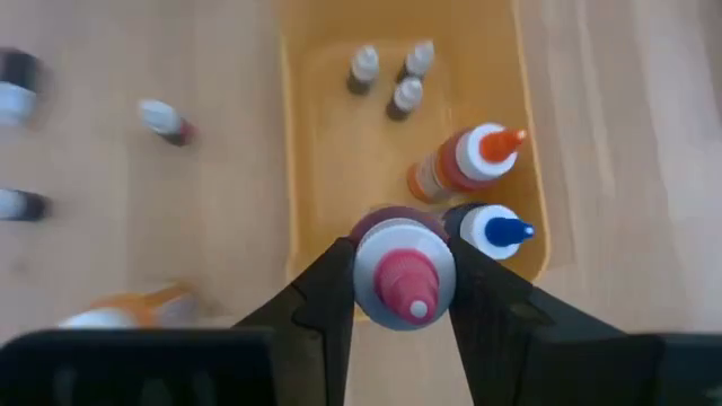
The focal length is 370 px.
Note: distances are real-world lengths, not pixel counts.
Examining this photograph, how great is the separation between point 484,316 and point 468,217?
0.381 feet

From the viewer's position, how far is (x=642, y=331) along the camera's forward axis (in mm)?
290

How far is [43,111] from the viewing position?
0.243m

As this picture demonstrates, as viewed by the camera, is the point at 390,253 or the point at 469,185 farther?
the point at 469,185

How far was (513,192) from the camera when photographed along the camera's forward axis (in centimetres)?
22.3

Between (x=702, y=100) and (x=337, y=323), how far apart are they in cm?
42.0

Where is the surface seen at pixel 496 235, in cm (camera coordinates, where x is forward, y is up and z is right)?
(17.6, -1.5, 6.5)

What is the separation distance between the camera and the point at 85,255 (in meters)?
0.236

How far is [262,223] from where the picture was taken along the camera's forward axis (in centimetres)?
25.6

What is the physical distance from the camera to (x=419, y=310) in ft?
0.251

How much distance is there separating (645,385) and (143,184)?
0.902 ft

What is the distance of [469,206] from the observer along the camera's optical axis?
200 mm

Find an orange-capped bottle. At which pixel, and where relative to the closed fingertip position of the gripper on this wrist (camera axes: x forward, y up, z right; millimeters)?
(465, 160), offset (78, 41, 42)

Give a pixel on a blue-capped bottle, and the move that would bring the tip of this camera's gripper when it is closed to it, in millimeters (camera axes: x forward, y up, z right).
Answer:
[487, 229], offset (69, 6, 51)

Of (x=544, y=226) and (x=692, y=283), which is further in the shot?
(x=692, y=283)

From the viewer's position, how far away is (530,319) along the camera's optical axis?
6.4cm

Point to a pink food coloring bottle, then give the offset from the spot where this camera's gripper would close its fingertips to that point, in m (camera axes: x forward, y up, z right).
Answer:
[405,271], offset (-0.026, 0.003, -0.001)

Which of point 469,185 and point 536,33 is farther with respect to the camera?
point 536,33

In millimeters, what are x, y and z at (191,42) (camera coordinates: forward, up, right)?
(264, 117, -123)

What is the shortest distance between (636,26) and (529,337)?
391 millimetres
